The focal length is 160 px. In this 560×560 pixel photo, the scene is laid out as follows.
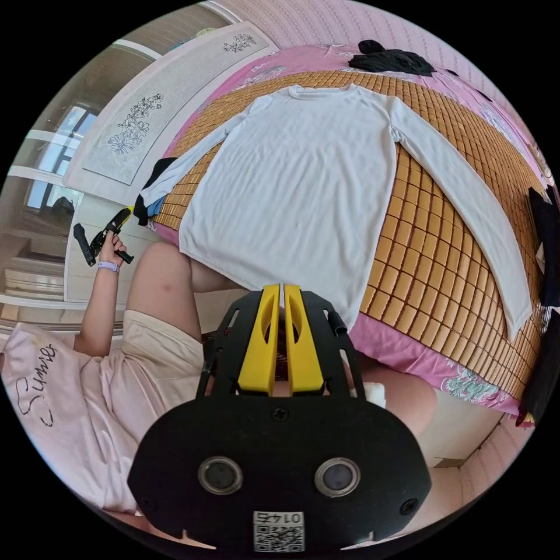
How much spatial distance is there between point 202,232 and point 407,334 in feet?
1.637

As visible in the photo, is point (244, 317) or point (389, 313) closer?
point (244, 317)

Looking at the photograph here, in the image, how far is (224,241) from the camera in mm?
356

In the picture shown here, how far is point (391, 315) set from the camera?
0.720 ft

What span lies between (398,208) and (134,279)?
2.198 feet

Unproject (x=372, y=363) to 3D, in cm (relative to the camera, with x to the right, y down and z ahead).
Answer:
(17.7, 15.1, 26.5)

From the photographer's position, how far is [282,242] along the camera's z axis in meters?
0.299

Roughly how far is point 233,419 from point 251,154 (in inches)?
19.83

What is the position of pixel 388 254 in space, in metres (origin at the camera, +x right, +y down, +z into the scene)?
(0.175, -0.050, 0.230)

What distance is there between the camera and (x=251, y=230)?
1.076 ft

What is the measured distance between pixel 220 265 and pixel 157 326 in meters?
0.219

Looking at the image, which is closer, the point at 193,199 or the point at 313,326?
the point at 313,326

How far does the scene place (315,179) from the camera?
0.281 m

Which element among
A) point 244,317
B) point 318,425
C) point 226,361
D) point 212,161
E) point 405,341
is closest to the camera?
point 318,425

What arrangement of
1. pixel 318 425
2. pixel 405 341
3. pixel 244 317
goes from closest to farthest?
pixel 318 425 → pixel 244 317 → pixel 405 341

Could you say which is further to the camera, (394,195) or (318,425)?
(394,195)

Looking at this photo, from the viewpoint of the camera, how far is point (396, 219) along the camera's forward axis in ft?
0.738

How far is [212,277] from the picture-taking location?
464 mm

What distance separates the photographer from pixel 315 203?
0.916ft

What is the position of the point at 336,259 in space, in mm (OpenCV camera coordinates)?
(92, -42, 260)

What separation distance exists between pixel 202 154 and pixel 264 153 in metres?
0.326

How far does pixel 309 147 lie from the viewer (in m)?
0.291

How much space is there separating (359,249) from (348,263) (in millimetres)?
30
